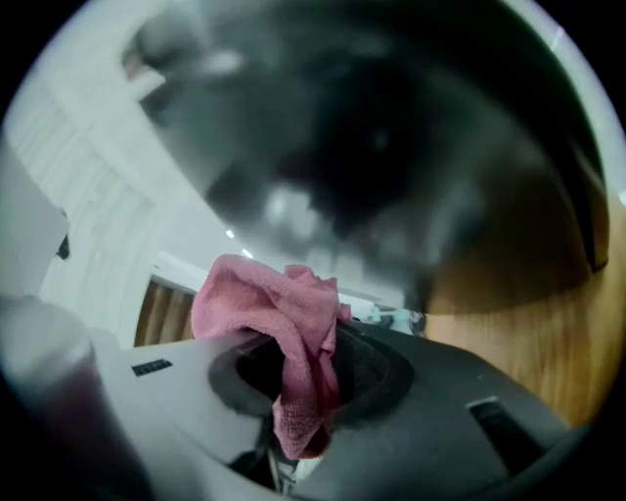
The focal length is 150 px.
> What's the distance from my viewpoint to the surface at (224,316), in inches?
3.5
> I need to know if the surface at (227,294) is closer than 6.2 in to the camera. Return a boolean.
true
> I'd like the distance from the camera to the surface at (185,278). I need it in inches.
41.8
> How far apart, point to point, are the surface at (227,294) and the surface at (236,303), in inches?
0.4
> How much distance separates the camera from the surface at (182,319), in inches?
57.0
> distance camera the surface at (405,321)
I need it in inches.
42.9
